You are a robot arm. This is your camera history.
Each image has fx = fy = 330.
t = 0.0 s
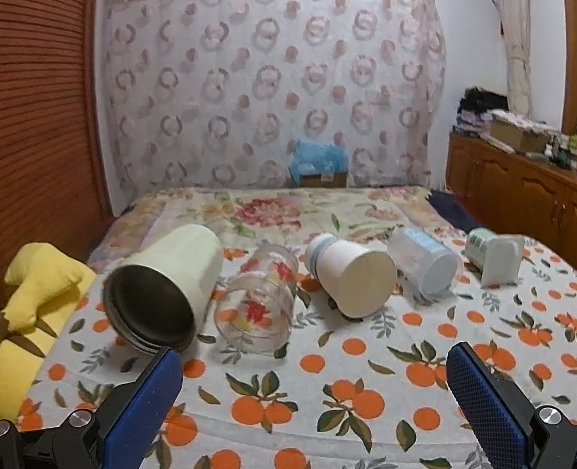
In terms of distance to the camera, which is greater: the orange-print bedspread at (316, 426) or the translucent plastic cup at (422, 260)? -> The translucent plastic cup
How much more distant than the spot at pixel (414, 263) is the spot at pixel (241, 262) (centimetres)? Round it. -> 8 centimetres
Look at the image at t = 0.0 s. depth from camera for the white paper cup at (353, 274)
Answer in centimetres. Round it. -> 29 centimetres
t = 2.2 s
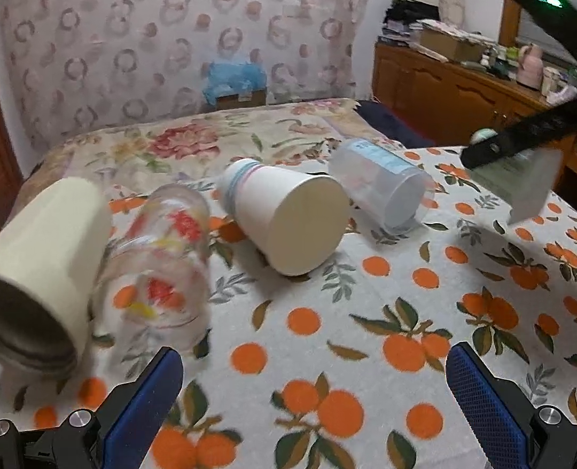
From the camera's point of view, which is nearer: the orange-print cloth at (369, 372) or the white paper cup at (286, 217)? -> The orange-print cloth
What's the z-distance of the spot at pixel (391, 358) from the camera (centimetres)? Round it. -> 17 centimetres
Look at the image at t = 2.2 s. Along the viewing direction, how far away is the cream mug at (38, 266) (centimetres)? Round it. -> 13 centimetres
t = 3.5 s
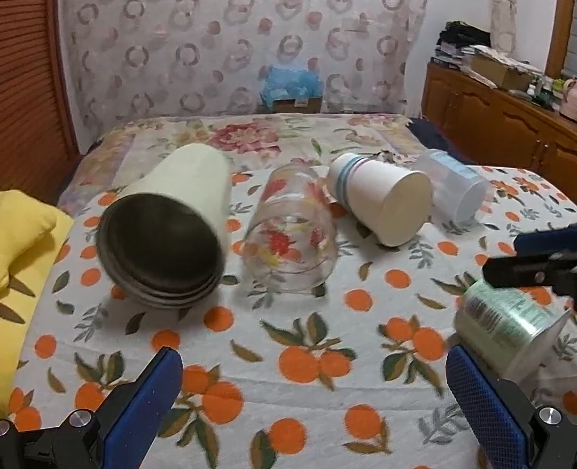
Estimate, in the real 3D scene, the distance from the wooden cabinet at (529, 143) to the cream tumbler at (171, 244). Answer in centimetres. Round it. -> 167 centimetres
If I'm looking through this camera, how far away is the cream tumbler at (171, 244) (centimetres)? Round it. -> 25 centimetres
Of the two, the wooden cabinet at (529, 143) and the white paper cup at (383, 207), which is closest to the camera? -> The white paper cup
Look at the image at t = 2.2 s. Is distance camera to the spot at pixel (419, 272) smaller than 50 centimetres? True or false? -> True
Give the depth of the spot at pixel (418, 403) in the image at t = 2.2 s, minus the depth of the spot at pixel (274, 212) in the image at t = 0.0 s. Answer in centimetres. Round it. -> -115 centimetres
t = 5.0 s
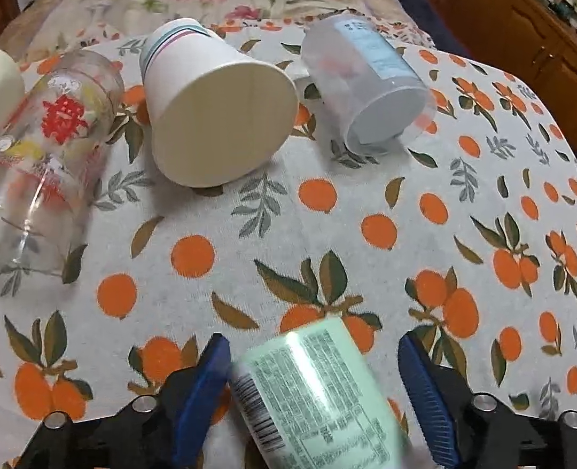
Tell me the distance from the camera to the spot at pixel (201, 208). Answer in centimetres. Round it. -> 16 centimetres
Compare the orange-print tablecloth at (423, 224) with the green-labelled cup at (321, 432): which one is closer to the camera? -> The green-labelled cup
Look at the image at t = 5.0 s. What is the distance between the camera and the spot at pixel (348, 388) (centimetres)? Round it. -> 10 centimetres
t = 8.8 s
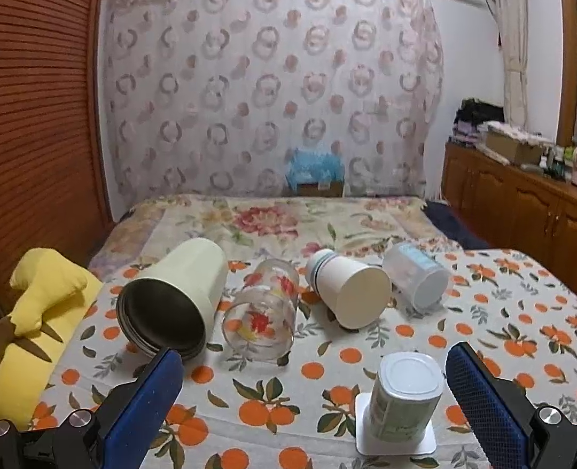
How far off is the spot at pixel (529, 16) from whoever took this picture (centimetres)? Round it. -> 142 centimetres
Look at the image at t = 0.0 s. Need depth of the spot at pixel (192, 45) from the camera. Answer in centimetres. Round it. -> 181 centimetres
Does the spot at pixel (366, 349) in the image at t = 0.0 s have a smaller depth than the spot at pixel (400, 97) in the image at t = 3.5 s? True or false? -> True
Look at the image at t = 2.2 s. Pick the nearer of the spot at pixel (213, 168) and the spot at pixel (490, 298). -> The spot at pixel (490, 298)
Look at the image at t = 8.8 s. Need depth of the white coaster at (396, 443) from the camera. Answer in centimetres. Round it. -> 20 centimetres
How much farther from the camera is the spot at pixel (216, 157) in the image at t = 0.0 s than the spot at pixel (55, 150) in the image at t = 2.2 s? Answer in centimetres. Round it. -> 110 centimetres
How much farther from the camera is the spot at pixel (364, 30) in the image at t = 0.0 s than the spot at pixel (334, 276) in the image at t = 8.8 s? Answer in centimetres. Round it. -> 150 centimetres
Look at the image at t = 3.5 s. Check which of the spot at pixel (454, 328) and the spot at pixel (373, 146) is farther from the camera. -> The spot at pixel (373, 146)
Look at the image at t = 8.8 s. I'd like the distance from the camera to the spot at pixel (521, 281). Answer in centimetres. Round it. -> 40 centimetres
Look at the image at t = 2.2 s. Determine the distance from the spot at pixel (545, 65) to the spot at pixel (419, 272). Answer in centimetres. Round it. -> 191 centimetres
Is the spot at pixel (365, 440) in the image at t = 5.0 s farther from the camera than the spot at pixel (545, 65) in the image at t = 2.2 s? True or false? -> False
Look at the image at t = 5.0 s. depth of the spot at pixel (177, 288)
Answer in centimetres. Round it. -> 14 centimetres
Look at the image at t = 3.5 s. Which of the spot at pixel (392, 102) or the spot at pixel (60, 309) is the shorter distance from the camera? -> The spot at pixel (60, 309)
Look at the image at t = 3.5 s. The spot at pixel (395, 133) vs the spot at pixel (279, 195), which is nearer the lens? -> The spot at pixel (279, 195)
